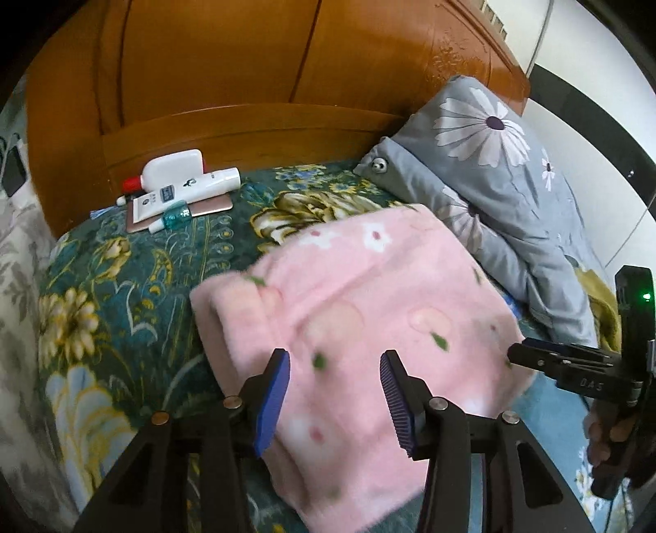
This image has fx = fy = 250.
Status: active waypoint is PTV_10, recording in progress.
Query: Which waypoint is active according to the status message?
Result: PTV_10
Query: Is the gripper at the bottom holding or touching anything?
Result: It doesn't appear to be holding anything.
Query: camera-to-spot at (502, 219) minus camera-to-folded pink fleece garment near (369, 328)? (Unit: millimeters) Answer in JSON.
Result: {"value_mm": 168}
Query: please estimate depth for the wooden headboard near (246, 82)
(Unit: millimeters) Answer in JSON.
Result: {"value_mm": 248}
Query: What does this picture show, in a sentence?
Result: It shows black gripper jaws open over a folded pink fleece on a bed with floral bedding and a wooden headboard.
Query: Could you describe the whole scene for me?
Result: A bed with a carved wooden headboard is covered in a dark green floral sheet, with a folded pink fleece in the middle and grey-blue daisy-print bedding to the right. A few small items, including a white tube and a white bottle with a red cap, lie near the headboard. Black gripper jaws reach in from the bottom, and another black gripper device is visible at the right with a hand near it.
